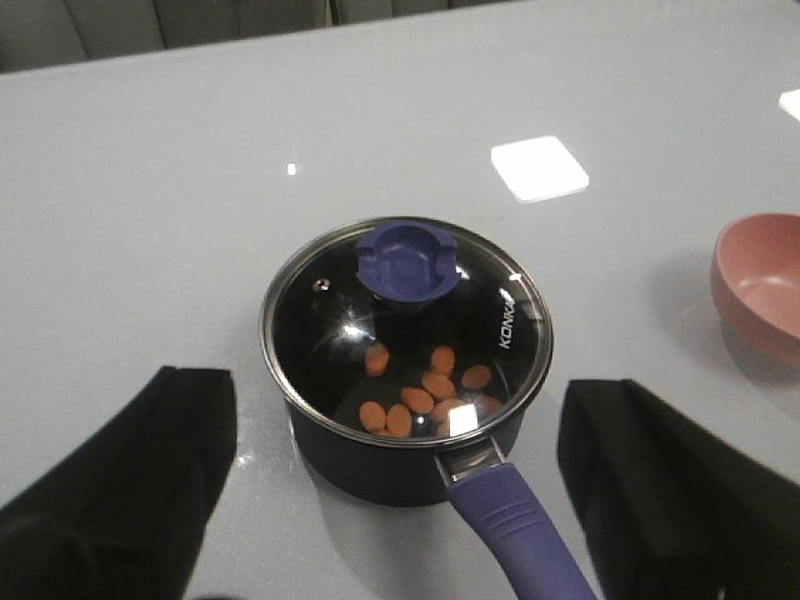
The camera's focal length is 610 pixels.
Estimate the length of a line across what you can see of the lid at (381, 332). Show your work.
True span ≈ 17.0 cm
Opposite edges: (261, 332), (551, 332)
Apparent span = 551 − 261 = 290 px
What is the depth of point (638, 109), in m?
0.697
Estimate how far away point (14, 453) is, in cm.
39.7
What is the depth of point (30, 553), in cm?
6.8
